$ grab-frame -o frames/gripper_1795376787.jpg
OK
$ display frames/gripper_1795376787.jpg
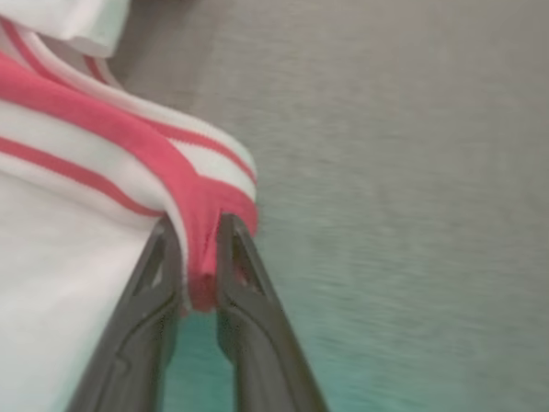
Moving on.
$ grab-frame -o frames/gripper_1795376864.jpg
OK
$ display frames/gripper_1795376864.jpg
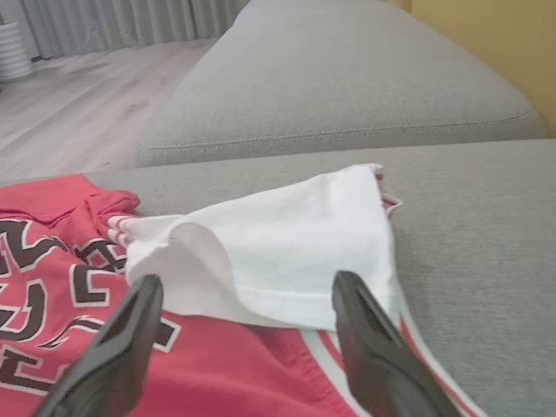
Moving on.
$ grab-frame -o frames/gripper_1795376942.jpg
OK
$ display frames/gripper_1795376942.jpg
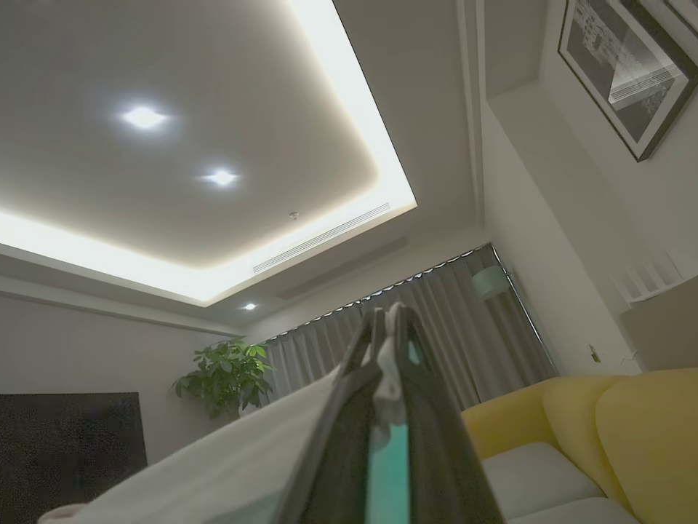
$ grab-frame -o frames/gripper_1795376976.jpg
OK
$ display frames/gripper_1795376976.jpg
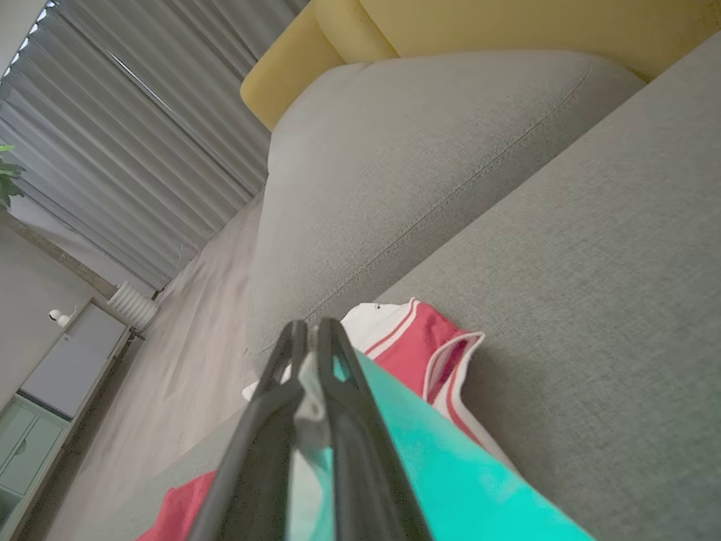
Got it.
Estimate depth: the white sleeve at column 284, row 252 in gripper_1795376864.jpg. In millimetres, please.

193

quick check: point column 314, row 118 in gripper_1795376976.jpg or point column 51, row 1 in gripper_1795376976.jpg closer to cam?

point column 314, row 118 in gripper_1795376976.jpg

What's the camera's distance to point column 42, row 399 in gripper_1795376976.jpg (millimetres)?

1865

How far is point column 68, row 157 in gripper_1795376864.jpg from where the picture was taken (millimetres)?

1523

